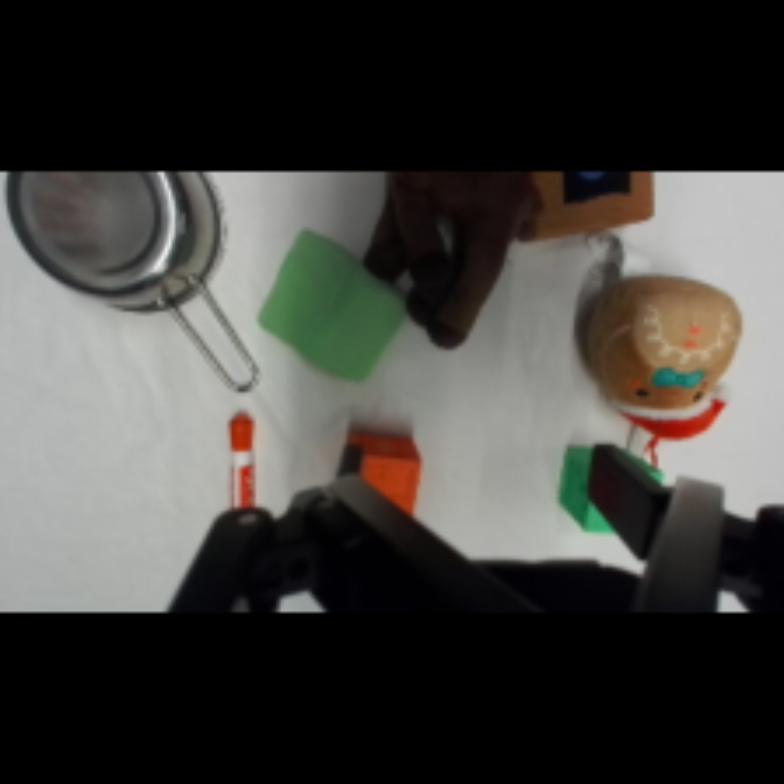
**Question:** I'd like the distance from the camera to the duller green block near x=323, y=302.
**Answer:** I'd say 31.4cm.

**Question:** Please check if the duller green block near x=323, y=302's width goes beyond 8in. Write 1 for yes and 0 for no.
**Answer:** 0

